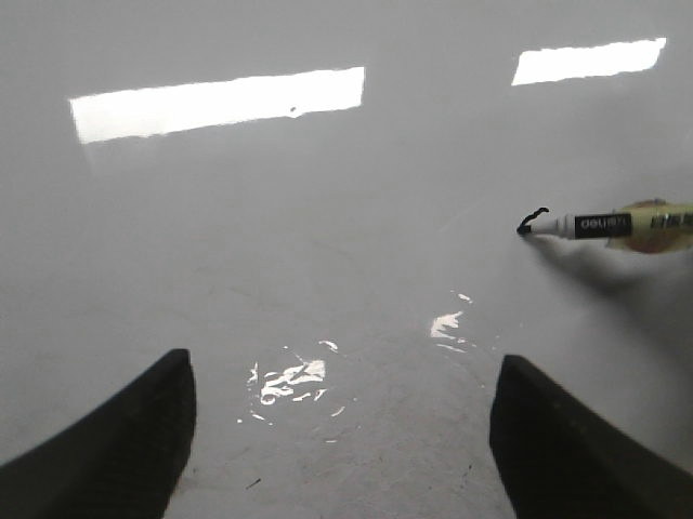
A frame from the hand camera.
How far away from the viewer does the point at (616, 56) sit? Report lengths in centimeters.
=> ~37.7 centimeters.
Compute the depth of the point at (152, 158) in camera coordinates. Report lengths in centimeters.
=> ~24.1 centimeters.
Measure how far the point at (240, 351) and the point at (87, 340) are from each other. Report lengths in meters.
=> ~0.062 meters.
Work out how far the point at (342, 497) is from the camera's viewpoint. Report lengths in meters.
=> ~0.237 meters.
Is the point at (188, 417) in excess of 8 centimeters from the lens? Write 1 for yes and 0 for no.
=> 1
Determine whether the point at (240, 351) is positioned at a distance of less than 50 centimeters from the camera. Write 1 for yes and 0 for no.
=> 1
